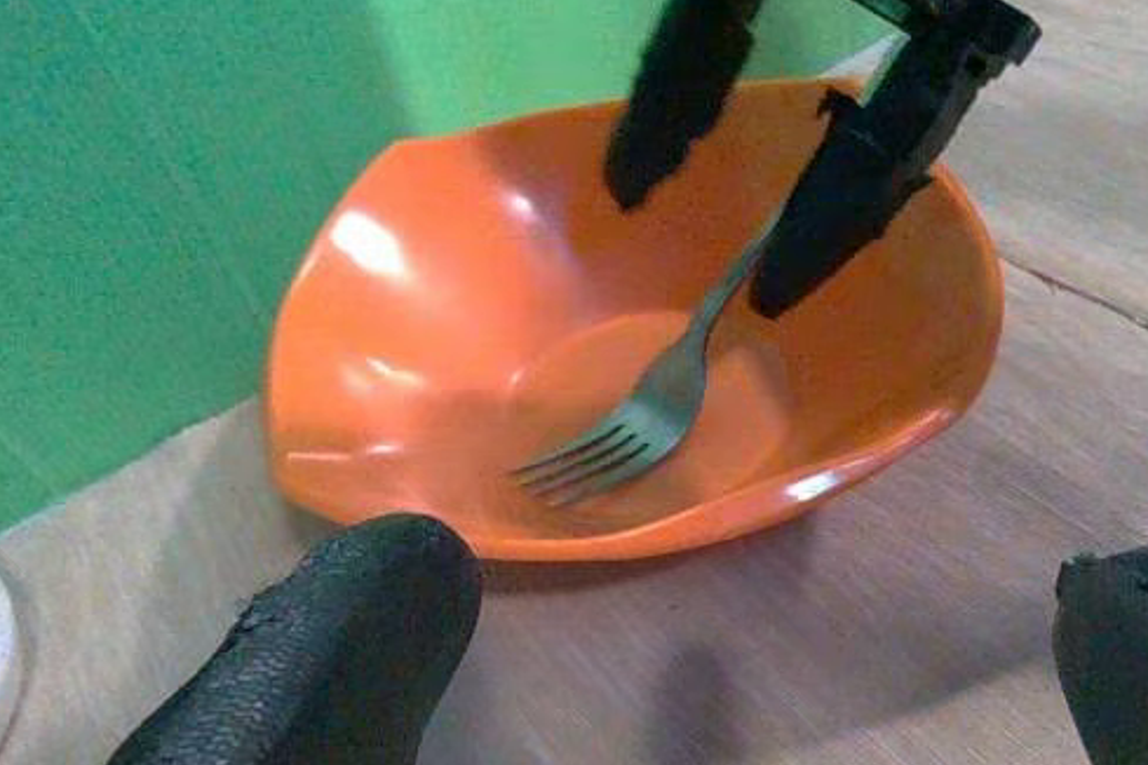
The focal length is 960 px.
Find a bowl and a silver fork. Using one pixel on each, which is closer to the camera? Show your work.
Bowl: at (475, 301), depth ~ 30.3 cm
Silver fork: at (653, 418), depth ~ 27.2 cm
Comparison: 27.2 < 30.3
Closer to the camera: silver fork
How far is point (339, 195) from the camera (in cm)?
30.7
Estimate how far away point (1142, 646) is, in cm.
8.3
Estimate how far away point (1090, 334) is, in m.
0.283
